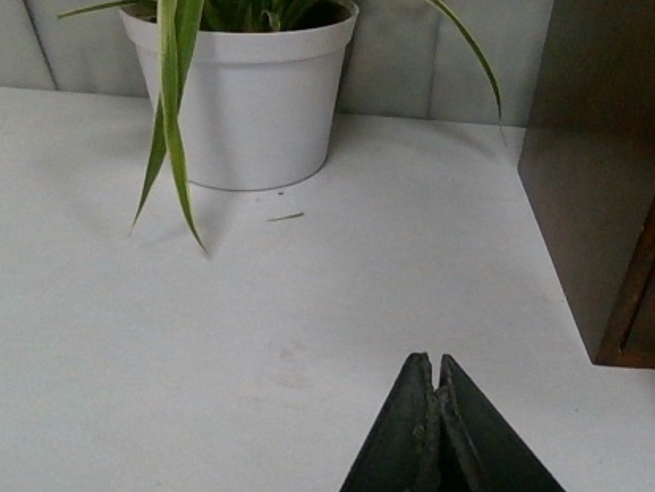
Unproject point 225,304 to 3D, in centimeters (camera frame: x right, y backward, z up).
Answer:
(-6.3, -39.6, -3.6)

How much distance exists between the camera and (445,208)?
507mm

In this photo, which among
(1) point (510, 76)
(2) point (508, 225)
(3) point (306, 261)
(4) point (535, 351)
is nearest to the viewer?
(4) point (535, 351)

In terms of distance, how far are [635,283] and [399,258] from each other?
16.6cm

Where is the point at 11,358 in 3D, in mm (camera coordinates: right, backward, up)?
(-173, -353, -62)

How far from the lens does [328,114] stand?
0.521 metres

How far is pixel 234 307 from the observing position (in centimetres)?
39.3

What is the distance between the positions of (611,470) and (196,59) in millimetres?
351

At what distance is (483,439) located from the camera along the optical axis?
76 millimetres

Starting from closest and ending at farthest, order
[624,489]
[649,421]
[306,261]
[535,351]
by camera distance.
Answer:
1. [624,489]
2. [649,421]
3. [535,351]
4. [306,261]

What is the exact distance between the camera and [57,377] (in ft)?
1.118

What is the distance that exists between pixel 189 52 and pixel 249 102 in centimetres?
9.1

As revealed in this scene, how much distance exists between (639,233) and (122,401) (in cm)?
27.5

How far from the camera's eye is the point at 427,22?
1.928 feet

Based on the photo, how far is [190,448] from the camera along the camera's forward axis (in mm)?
303

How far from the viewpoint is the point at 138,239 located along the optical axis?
17.86 inches

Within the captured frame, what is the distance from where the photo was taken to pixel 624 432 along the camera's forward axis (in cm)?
31.2

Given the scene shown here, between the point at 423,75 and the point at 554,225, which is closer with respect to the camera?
the point at 554,225

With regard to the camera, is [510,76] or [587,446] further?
[510,76]

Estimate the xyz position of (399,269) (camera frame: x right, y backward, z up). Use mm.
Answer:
(50, -432, -16)

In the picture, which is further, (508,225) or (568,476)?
(508,225)

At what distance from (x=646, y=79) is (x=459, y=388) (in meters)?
0.285

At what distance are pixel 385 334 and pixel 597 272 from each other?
128 mm
